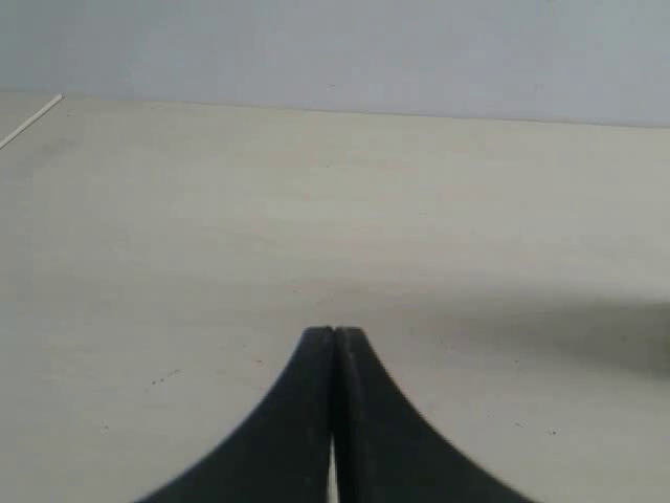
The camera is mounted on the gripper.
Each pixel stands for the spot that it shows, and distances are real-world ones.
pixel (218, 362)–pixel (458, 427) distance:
153 mm
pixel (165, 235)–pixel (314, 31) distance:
311 mm
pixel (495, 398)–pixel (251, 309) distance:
174 mm
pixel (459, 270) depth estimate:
419 mm
